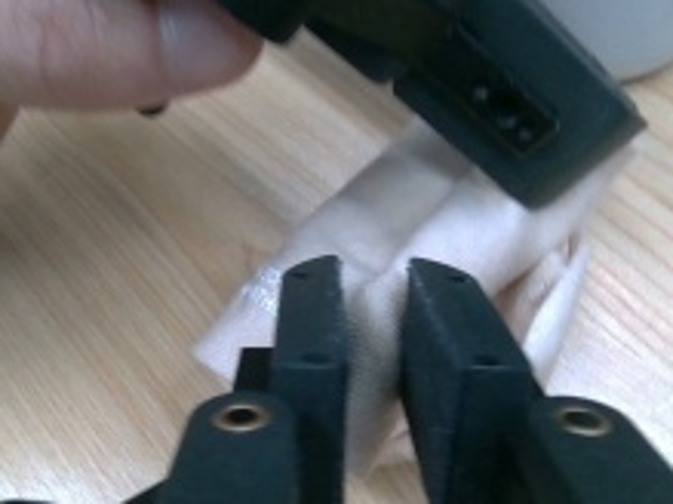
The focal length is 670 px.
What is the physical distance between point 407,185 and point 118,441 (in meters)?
0.079

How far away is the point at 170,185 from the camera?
0.175m

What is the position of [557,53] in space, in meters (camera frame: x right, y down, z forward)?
(0.034, -0.030, 0.105)

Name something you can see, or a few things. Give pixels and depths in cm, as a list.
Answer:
- small translucent white plastic bag [437, 232]: 12.0 cm

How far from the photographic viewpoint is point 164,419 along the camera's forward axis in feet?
0.456

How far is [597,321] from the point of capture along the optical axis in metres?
0.147

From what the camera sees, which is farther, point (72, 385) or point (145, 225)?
point (145, 225)

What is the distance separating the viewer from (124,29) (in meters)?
0.089

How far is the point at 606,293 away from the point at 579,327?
11 millimetres

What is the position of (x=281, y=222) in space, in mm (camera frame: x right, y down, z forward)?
(-14, -7, 167)

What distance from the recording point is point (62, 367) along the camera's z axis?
0.147m

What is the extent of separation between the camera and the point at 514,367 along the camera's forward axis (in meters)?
0.068

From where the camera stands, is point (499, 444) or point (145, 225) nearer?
point (499, 444)

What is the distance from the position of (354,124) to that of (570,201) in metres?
0.076

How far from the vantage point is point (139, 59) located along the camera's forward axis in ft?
0.299

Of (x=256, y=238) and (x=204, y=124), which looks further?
(x=204, y=124)

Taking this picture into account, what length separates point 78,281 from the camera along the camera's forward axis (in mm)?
160
